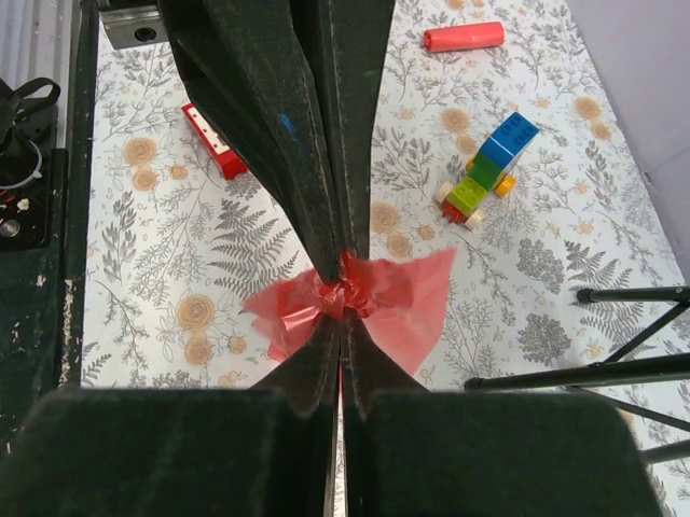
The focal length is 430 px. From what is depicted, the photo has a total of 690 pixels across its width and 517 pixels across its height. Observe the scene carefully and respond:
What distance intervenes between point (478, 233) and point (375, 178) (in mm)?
142

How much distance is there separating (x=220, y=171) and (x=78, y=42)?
0.927 feet

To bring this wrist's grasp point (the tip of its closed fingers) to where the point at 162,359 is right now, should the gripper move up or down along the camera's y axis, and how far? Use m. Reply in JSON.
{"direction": "down", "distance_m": 0.079}

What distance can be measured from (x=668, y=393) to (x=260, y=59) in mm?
574

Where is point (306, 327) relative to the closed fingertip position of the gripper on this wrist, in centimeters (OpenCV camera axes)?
(-1.3, 0.4, 0.3)

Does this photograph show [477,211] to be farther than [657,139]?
No

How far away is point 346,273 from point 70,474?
95mm

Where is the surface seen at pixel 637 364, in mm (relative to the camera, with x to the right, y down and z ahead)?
(198, 69, 283)

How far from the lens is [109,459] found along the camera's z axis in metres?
0.031

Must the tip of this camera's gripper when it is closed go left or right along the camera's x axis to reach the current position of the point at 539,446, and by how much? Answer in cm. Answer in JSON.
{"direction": "right", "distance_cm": 1.6}

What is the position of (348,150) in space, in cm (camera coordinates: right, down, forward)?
(0.1, -2.7, 10.0)

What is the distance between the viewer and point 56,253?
46.1 cm

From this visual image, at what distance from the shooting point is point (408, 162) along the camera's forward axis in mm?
539

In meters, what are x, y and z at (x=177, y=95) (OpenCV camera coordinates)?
(-0.216, -0.216, 0.540)

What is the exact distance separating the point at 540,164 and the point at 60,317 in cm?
60.2

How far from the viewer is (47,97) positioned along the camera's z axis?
1.643 feet

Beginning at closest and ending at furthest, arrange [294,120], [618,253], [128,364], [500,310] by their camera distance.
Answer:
[294,120] → [128,364] → [500,310] → [618,253]

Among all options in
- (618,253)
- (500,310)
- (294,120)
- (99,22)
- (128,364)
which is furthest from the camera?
(99,22)

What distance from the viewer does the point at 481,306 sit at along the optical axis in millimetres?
484

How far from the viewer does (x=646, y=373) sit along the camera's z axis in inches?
10.95

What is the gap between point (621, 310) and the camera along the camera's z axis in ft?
1.637

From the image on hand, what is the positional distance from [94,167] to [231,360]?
0.284m

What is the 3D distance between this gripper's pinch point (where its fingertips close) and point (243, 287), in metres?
0.334

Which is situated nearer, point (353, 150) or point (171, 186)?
point (353, 150)

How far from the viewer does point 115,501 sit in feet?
0.095

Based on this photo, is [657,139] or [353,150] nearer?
[353,150]

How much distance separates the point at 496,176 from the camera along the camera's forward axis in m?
0.437
